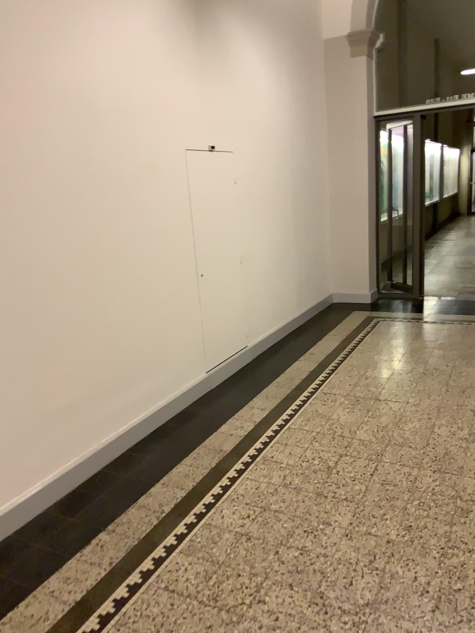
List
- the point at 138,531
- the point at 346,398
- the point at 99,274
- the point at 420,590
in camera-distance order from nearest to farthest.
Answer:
the point at 420,590 < the point at 138,531 < the point at 99,274 < the point at 346,398

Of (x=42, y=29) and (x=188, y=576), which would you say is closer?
(x=188, y=576)

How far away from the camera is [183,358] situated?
3688 mm

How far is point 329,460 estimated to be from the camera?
111 inches

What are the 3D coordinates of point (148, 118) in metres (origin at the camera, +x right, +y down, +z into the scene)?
(-0.54, -1.16, 3.19)

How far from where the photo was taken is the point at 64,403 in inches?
106

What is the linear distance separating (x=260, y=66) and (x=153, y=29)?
1596 mm

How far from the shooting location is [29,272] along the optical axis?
2455mm

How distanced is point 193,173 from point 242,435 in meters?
1.82

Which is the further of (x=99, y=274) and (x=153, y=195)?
(x=153, y=195)

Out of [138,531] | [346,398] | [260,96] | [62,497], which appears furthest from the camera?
[260,96]

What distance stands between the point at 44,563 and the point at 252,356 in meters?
2.66

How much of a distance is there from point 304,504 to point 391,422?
1.00 metres

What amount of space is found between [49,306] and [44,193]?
21.6 inches

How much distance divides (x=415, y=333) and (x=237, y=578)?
132 inches

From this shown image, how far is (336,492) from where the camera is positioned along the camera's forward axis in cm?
252

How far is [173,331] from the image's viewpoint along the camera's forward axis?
3562mm

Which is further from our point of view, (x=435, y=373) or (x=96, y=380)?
(x=435, y=373)

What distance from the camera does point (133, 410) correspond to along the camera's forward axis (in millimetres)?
3242

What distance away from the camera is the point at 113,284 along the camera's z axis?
3.01 m

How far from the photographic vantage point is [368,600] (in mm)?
1860

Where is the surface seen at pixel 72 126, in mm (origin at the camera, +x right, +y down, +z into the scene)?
(-832, -927, 2650)

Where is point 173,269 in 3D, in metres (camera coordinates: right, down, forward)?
(-0.43, -0.27, 3.53)
